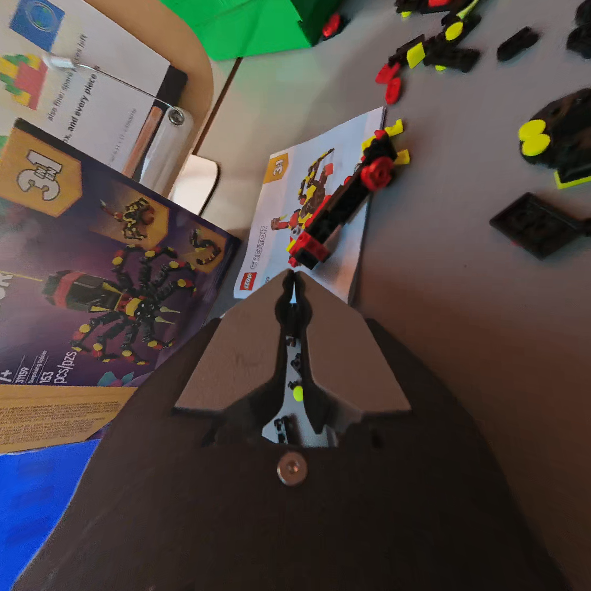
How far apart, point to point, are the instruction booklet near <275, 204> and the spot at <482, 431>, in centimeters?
18.9 cm
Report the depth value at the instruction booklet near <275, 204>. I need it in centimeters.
20.4 cm
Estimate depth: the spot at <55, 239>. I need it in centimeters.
13.9 cm
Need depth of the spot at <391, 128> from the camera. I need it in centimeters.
15.0 cm
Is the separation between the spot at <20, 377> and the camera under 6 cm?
no
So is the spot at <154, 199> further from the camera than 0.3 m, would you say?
no
